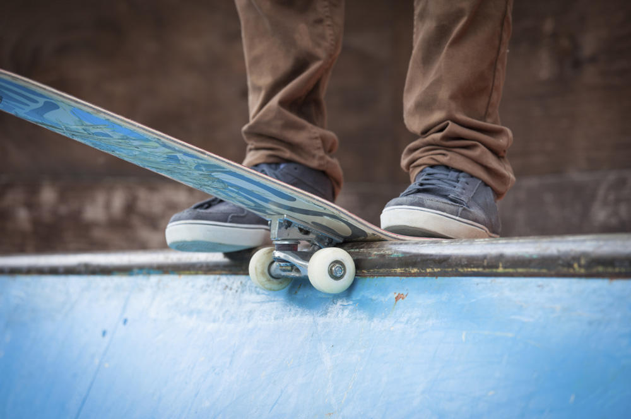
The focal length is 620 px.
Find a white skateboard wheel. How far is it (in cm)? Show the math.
Location: (331, 270)
Edges: (307, 272), (354, 268)
Apparent size = √((354 - 307)² + (272 - 268)²) = 47 px
Physical size ≈ 5.0 cm
Distance = focal length × physical size / apparent size = 620 × 5.0 / 47 = 66.0 cm
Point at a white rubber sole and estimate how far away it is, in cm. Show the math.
Location: (430, 224)
Edges: (381, 216), (497, 235)
Apparent size = √((497 - 381)² + (235 - 216)²) = 118 px
Physical size ≈ 14.1 cm
Distance = focal length × physical size / apparent size = 620 × 14.1 / 118 = 74.1 cm
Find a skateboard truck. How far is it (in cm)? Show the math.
Location: (302, 263)
Edges: (257, 252), (354, 265)
Apparent size = √((354 - 257)² + (265 - 252)²) = 98 px
Physical size ≈ 11.4 cm
Distance = focal length × physical size / apparent size = 620 × 11.4 / 98 = 72.1 cm
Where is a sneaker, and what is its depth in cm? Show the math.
Location: (237, 219)
Edges: (169, 246), (324, 174)
Apparent size = √((324 - 169)² + (246 - 174)²) = 171 px
Physical size ≈ 23.2 cm
Distance = focal length × physical size / apparent size = 620 × 23.2 / 171 = 84.1 cm
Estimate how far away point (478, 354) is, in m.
0.555
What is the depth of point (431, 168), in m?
0.809
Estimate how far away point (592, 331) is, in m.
0.514
